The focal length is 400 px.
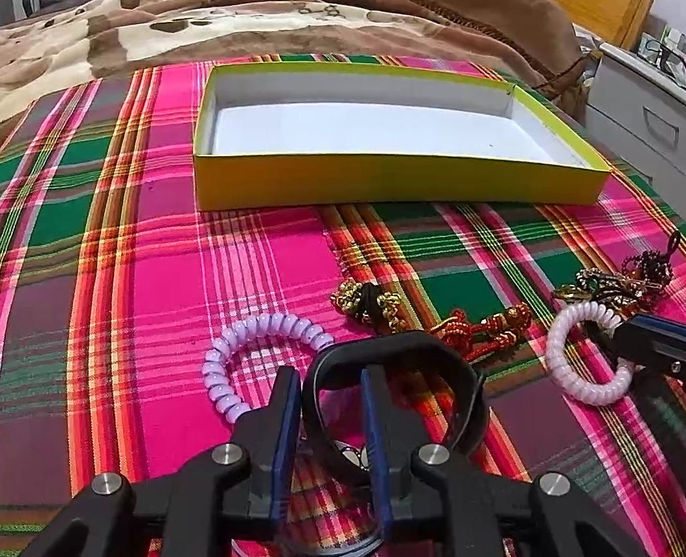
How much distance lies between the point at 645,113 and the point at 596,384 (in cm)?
86.9

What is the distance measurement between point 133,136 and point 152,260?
136mm

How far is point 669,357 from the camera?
0.411 feet

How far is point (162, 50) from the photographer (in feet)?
1.788

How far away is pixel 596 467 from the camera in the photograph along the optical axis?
127mm

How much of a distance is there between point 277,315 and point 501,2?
100.7 centimetres

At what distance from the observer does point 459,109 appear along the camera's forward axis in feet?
1.097

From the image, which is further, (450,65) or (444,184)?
(450,65)

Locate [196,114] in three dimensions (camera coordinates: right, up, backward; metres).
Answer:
(-0.113, 0.127, -0.275)

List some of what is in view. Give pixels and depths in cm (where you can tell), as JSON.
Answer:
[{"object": "red knotted cord", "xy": [488, 327]}, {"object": "brown blanket", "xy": [274, 10], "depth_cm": 81.6}, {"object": "lilac coil bracelet", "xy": [268, 327]}, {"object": "yellow-green box", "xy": [391, 178], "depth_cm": 20.7}, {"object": "black band", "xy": [404, 350]}]

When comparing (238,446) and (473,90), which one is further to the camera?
(473,90)

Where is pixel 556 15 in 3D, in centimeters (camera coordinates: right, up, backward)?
(51.2, 62.1, -68.9)

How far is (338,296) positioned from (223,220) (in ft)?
0.258

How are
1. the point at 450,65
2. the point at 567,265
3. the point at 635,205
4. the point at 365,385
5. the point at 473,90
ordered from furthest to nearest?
the point at 450,65
the point at 473,90
the point at 635,205
the point at 567,265
the point at 365,385

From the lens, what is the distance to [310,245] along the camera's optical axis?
19.1cm

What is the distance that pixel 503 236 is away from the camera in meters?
0.217

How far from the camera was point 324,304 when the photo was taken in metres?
0.169

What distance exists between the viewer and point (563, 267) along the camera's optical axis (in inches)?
8.15
